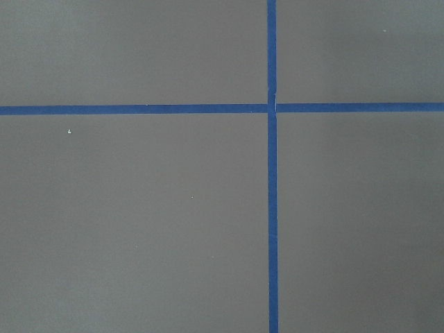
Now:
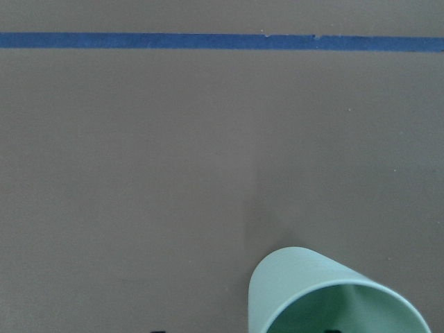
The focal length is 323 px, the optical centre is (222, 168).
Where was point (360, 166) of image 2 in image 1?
out of view
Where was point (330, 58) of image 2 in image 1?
out of view
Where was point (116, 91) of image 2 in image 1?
[398, 136]
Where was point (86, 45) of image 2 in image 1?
[381, 110]
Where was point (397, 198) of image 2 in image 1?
out of view
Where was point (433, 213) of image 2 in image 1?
out of view
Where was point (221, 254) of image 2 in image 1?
out of view
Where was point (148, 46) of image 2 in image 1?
[417, 110]
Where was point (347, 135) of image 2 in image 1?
out of view
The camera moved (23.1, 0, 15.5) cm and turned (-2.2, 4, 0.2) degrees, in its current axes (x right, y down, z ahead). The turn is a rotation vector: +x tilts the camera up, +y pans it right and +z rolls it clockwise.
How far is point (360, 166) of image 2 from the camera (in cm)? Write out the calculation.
Match in image 1: out of view, so can't triangulate
Depth ≈ 21.0 cm
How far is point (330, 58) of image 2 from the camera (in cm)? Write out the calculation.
Match in image 1: out of view, so can't triangulate
Depth ≈ 20.7 cm
